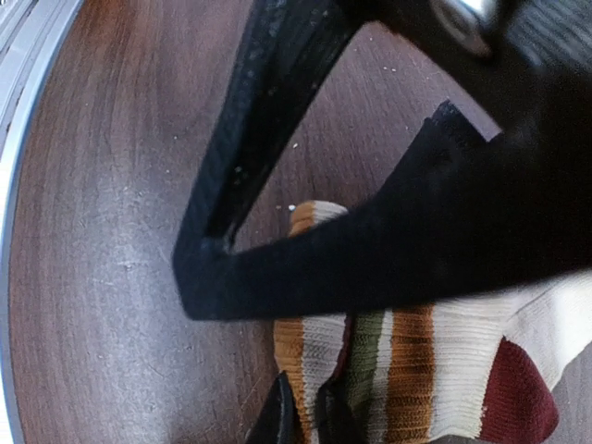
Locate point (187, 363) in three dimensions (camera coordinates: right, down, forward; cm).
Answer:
(-3.8, 4.8, 9.3)

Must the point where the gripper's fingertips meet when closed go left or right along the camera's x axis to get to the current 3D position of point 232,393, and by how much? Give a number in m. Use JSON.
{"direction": "left", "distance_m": 0.024}

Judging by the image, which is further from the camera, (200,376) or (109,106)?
(109,106)

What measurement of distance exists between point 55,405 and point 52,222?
70mm

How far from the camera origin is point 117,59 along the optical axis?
0.129 meters

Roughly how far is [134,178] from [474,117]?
19.2 centimetres

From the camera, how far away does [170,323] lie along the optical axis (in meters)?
0.096

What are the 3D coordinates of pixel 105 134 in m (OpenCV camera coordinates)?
(-0.084, -0.037, 0.114)

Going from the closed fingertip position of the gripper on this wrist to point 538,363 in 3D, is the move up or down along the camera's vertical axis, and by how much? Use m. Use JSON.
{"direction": "down", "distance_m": 0.019}

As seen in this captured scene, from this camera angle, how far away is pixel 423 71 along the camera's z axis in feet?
0.569

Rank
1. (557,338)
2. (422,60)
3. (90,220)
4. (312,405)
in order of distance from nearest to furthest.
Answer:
(312,405) → (90,220) → (557,338) → (422,60)

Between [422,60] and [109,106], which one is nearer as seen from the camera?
[109,106]

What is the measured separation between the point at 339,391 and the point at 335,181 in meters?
0.081

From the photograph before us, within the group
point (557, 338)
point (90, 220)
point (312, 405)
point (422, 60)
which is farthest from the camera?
point (422, 60)

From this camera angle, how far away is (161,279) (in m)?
0.100

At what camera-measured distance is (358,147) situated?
13.8 centimetres

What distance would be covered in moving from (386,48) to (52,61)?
0.200 m

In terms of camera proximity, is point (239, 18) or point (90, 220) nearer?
point (90, 220)

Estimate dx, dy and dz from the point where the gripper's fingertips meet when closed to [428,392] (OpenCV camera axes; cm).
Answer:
(4.6, 1.0, 0.6)

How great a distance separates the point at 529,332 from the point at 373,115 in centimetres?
13.7

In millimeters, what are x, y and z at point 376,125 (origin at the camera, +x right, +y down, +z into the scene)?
(37, -46, 146)

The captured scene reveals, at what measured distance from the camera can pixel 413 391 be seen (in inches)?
3.84

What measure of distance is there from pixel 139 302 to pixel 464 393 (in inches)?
5.05

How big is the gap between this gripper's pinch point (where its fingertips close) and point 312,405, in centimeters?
1.2

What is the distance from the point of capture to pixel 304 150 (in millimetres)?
131

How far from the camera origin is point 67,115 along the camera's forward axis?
0.113 meters

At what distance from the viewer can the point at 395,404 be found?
9.5cm
